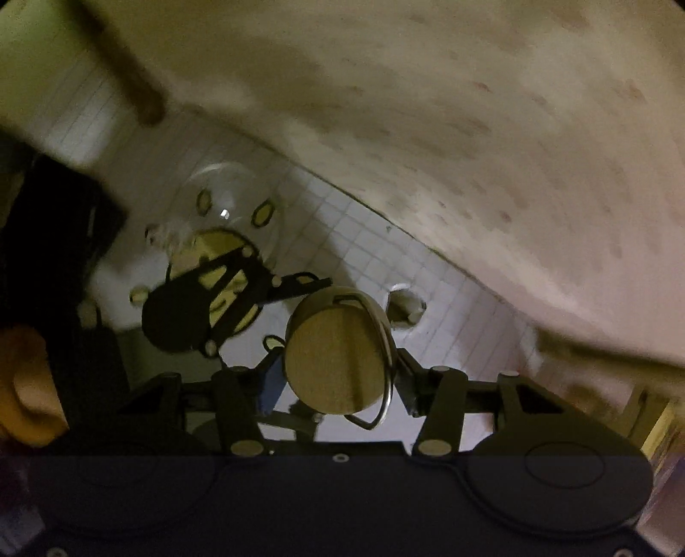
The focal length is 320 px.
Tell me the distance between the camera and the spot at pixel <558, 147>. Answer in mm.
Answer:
~95 millimeters.
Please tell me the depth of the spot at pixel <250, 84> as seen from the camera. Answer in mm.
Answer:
~201 millimeters.
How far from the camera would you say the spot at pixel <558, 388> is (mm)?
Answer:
~332 millimeters.
